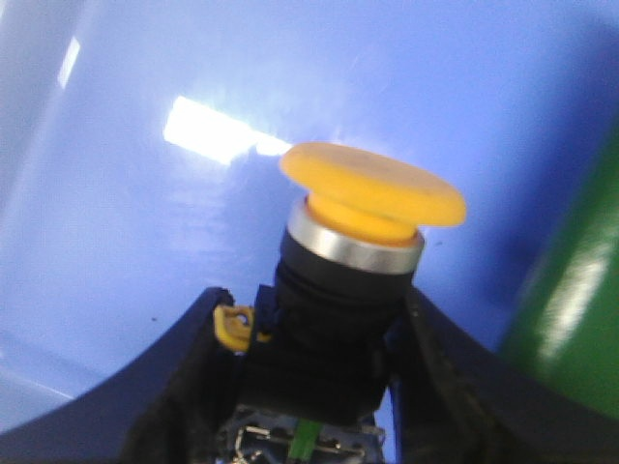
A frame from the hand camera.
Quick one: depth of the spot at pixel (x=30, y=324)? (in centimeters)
19.6 cm
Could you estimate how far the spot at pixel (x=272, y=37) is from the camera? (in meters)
0.186 m
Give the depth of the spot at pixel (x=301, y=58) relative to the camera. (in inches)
7.4 in
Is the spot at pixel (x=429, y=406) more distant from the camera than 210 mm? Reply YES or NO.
NO
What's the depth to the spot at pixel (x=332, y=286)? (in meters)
0.100 m
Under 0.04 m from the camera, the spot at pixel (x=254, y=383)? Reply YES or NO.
NO
